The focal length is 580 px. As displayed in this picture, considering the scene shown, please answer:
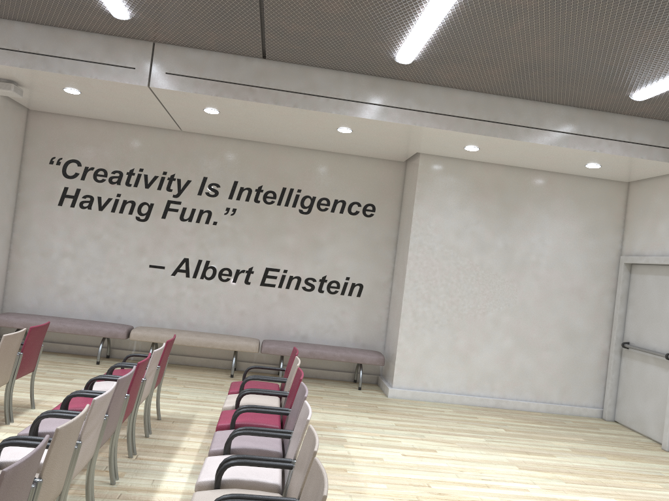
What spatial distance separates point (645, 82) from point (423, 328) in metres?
4.16

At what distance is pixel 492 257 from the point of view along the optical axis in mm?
8394

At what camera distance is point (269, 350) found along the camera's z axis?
8326mm

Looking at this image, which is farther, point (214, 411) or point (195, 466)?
point (214, 411)

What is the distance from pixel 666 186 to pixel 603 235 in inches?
44.1

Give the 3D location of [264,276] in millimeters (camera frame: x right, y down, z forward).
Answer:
(-1079, 398, 8903)

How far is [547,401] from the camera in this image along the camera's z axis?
847cm

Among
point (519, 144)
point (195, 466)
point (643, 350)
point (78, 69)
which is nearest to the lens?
point (195, 466)

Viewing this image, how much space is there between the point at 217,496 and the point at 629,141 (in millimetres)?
6296

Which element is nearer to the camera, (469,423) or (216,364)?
(469,423)

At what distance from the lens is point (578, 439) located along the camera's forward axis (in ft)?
23.5

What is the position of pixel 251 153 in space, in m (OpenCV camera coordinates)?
(-1.27, -1.50, 8.89)

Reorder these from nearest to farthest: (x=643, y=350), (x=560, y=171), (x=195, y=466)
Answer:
1. (x=195, y=466)
2. (x=643, y=350)
3. (x=560, y=171)

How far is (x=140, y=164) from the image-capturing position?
8720 mm

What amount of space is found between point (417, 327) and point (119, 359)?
173 inches

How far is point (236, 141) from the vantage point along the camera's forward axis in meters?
8.87

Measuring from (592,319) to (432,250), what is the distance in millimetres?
2619

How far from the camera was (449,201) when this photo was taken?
833 centimetres

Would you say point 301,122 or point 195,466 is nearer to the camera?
point 195,466

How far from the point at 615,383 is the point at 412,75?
17.6 ft

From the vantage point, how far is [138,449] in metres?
5.04

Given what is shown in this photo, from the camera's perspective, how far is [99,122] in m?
8.66

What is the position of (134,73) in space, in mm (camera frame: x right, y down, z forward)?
(-2211, -1964, 6396)
